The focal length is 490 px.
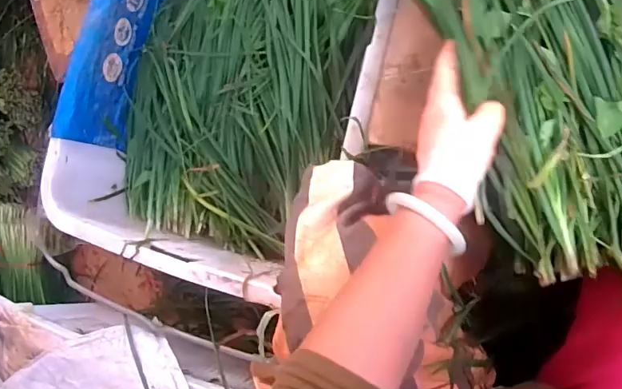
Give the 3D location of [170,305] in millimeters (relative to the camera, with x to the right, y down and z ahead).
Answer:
(-291, 228, 958)

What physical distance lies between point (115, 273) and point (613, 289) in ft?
3.091

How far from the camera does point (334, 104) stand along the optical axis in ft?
2.264

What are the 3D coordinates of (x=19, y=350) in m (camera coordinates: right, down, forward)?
(-0.470, 0.254, 0.652)

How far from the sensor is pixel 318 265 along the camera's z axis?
0.420 meters

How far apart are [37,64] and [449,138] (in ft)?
3.927

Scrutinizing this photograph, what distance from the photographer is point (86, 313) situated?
82.5cm

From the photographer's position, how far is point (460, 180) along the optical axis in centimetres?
39.3

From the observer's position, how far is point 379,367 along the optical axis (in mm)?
333

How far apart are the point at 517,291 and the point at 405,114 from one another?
1.053 ft

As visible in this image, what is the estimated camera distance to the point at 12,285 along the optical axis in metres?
0.904

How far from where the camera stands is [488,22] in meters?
0.426

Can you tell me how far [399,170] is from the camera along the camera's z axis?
0.503 metres

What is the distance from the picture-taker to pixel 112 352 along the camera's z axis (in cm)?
60.9

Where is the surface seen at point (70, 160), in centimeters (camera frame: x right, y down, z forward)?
(-37.1, -4.2, 68.9)
